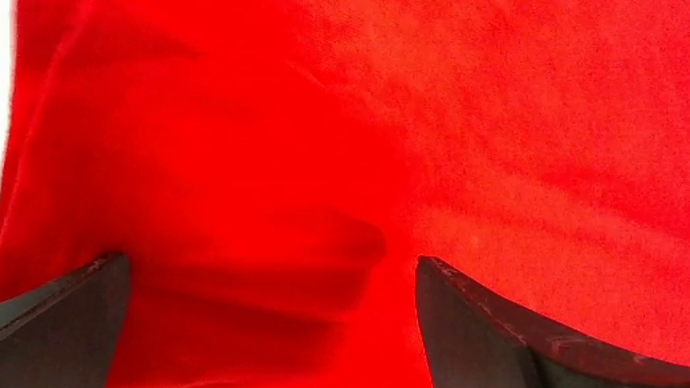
I need to know whether the red cloth at (288, 91) is less than 0.94 in from the hand's fingertips. Write 1 for yes and 0 for no.
Answer:
0
